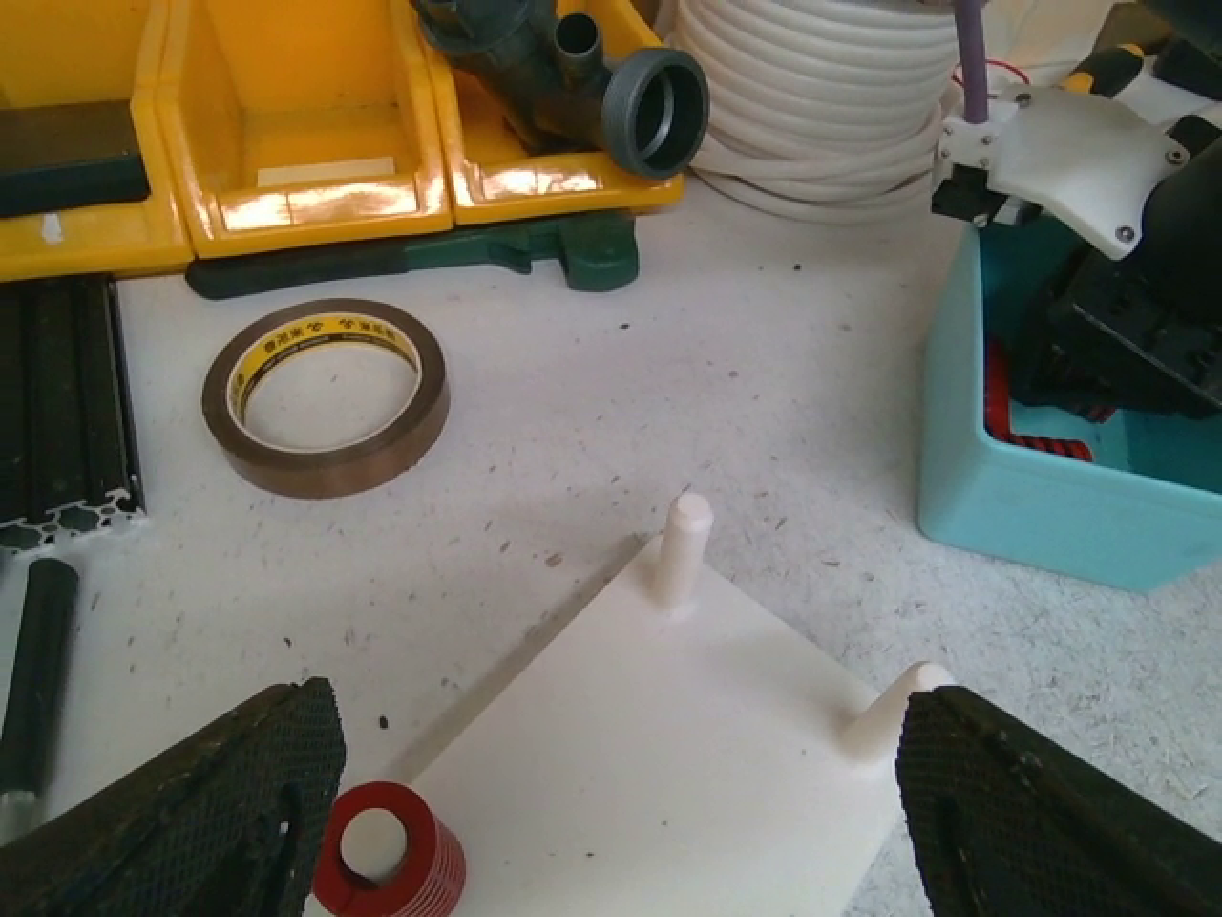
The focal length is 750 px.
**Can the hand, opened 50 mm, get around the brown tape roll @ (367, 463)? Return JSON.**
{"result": false}

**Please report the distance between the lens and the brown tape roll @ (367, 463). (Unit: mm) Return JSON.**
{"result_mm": 293}

